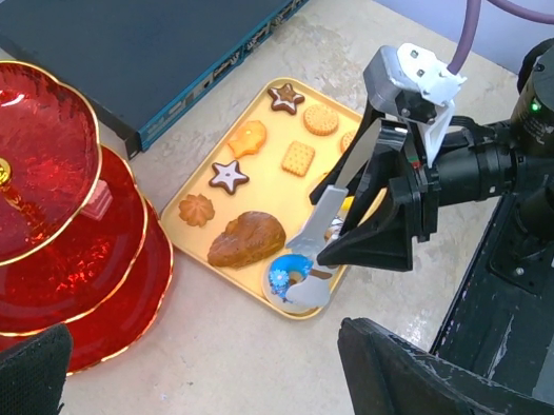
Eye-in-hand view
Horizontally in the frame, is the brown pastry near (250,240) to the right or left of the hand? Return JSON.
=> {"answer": "right"}
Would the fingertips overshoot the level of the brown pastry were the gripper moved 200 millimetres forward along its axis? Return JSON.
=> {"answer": false}
